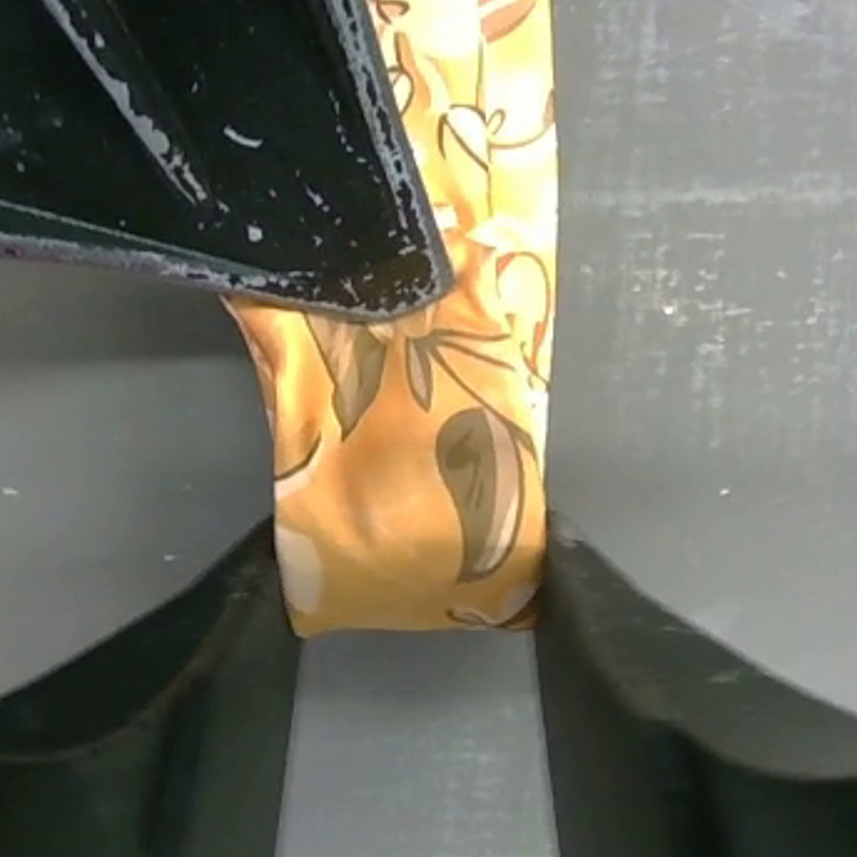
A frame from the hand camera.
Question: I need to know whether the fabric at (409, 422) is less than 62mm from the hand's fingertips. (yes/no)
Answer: yes

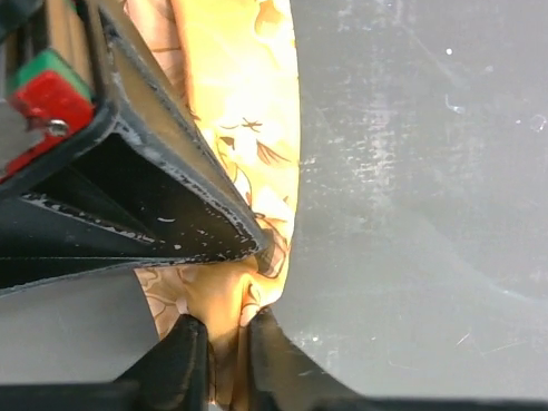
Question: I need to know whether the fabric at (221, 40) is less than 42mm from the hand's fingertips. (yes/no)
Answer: no

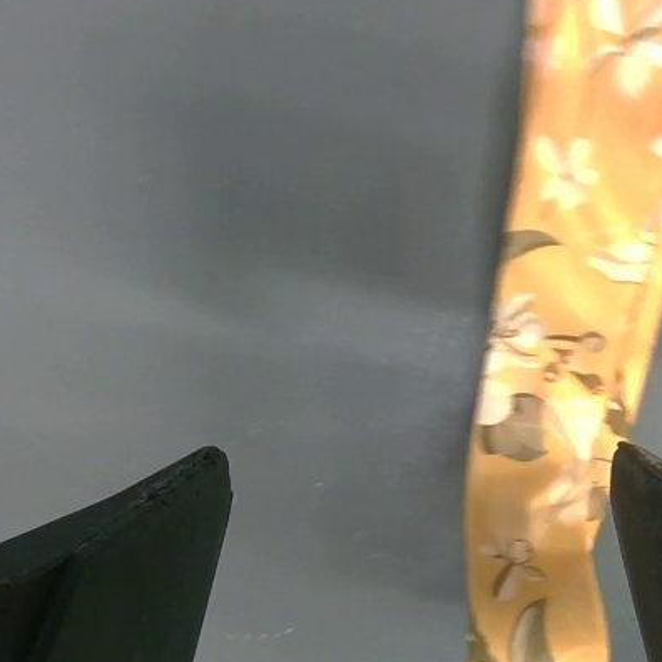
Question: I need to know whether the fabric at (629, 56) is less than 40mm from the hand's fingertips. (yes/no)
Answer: no

